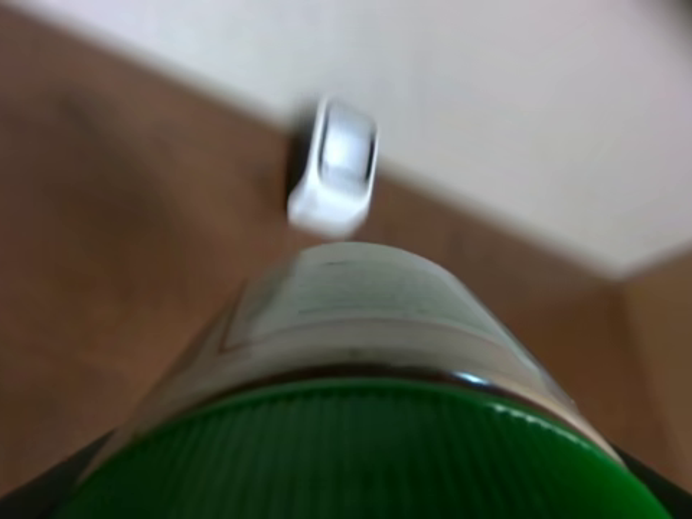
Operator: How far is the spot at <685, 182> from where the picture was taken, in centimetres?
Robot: 73.3 centimetres.
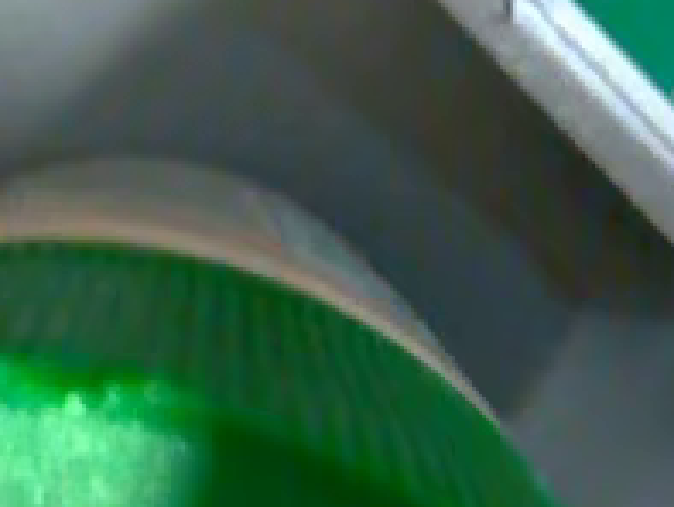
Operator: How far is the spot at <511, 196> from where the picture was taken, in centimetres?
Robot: 12.6 centimetres.
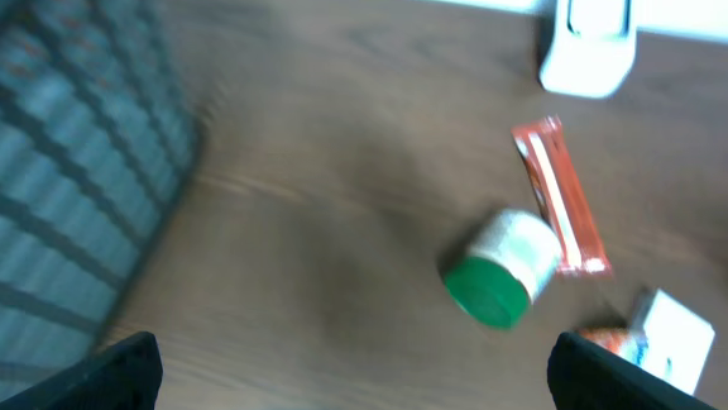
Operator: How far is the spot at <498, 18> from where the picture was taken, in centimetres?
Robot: 56.2 centimetres.
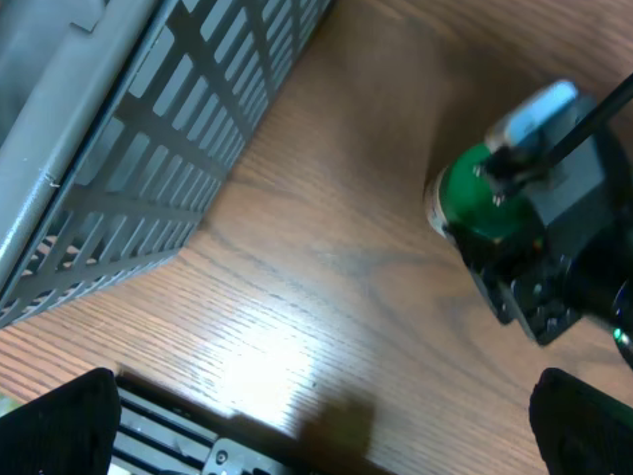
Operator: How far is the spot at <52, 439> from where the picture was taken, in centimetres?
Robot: 7.5 centimetres.
